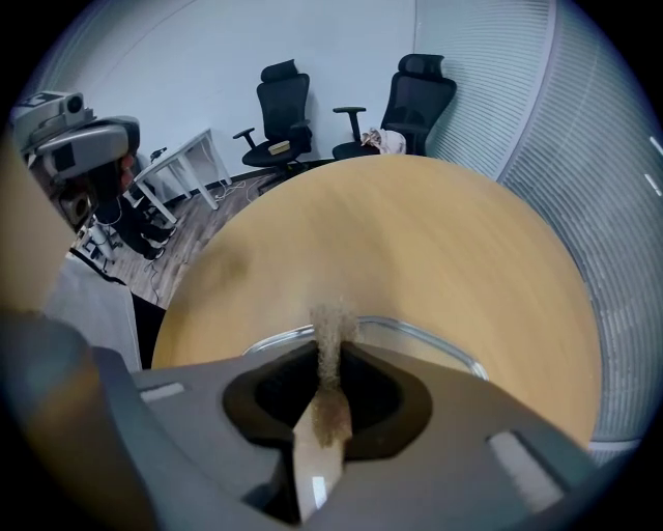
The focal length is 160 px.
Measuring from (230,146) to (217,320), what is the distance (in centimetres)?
209.1

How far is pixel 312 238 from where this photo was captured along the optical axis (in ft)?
0.690

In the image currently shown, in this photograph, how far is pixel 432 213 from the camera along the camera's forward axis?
0.230m

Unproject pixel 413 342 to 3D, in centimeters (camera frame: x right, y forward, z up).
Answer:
(8.0, 13.6, -7.8)

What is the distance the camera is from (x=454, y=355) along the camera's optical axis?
0.404ft

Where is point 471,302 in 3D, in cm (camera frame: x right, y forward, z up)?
(17.2, 15.4, -4.7)

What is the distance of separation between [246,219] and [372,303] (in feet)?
0.773

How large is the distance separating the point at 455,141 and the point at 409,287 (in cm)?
111.5

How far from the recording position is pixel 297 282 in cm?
17.8

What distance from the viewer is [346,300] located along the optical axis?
0.165 m

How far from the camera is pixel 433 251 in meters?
0.193

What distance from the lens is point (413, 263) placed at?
184 mm

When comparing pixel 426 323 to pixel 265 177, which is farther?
pixel 265 177

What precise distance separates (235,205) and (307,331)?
1.756 m

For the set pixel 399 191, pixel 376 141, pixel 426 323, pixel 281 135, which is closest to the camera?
pixel 426 323

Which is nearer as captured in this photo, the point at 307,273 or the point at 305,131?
the point at 307,273

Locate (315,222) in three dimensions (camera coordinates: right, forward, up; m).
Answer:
(-0.025, 0.225, 0.061)

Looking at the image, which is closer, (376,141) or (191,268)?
(191,268)

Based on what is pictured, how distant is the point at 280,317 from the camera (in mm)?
158

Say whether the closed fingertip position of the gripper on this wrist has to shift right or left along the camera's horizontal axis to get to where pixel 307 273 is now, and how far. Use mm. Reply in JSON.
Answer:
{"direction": "left", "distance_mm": 23}

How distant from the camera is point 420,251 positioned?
193 millimetres

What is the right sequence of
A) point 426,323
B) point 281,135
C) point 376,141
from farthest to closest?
point 281,135
point 376,141
point 426,323

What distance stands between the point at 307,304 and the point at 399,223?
6.78 inches

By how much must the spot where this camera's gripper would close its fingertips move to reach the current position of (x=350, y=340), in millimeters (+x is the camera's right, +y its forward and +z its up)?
(20, 3, -4)

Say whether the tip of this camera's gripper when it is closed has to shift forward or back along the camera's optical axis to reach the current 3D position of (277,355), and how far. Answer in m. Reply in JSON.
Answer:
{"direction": "back", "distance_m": 0.027}

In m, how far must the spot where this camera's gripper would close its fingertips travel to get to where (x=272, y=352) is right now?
0.037

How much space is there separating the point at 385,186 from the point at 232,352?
343 mm
